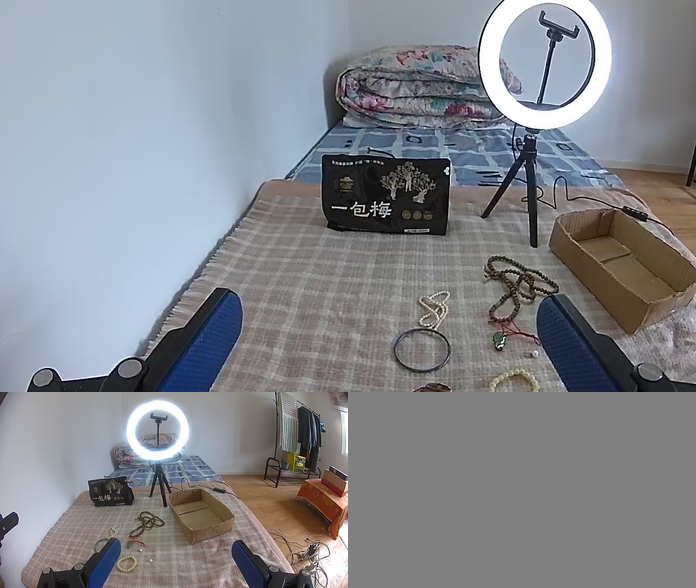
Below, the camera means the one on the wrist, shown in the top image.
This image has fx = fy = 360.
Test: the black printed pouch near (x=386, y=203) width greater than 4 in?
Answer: Yes
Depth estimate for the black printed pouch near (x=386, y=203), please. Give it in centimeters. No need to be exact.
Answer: 66 cm
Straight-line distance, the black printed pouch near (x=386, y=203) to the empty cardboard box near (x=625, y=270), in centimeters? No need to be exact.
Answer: 46 cm
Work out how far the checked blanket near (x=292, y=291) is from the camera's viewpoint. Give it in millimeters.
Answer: 514 mm
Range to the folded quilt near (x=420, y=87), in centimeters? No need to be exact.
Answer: 137 cm
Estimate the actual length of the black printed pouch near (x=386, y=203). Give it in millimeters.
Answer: 236 mm
